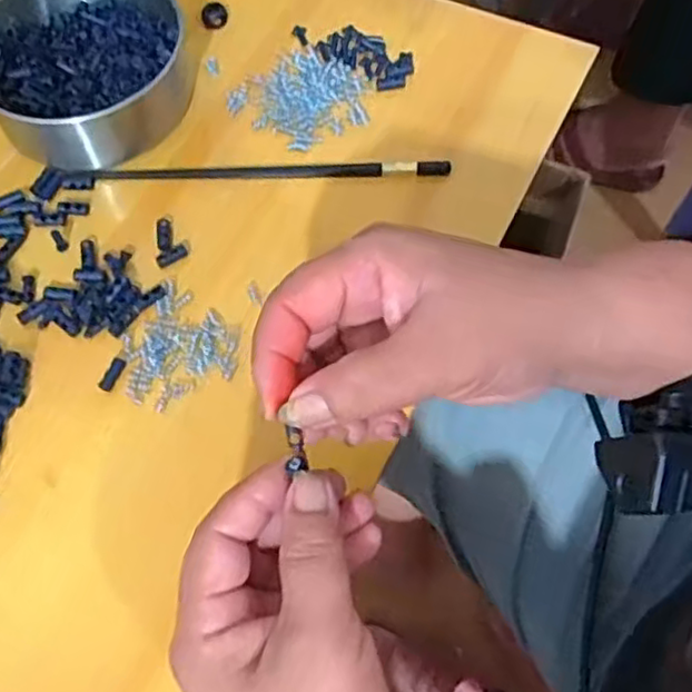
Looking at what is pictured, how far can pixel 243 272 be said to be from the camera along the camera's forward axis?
1.326 ft

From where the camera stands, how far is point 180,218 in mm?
416

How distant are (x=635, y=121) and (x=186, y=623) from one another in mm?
955

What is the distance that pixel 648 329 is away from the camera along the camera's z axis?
0.26 metres

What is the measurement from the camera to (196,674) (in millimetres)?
222

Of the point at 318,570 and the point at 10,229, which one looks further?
the point at 10,229

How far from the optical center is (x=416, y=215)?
42.8 cm

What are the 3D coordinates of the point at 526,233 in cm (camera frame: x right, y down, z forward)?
(20.1, -12.7, 83.4)

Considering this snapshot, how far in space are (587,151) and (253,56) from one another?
651 mm

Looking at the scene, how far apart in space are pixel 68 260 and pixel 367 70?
22.6cm

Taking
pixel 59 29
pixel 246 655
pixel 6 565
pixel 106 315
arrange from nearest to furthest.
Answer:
pixel 246 655 < pixel 6 565 < pixel 106 315 < pixel 59 29

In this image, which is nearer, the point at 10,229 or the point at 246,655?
the point at 246,655

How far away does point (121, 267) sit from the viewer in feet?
1.31

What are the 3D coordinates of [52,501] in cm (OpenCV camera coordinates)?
(-14.6, 7.7, 34.9)

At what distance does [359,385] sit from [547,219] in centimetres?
64.7

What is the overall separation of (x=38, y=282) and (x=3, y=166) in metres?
0.09

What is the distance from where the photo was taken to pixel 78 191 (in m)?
0.42

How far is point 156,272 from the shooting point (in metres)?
0.40

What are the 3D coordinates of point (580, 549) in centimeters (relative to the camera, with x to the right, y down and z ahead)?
(12.1, 10.6, 39.4)

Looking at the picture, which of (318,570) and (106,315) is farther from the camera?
(106,315)

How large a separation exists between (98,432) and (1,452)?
0.05 meters

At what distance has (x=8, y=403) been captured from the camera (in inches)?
14.31

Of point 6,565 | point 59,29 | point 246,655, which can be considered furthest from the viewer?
point 59,29
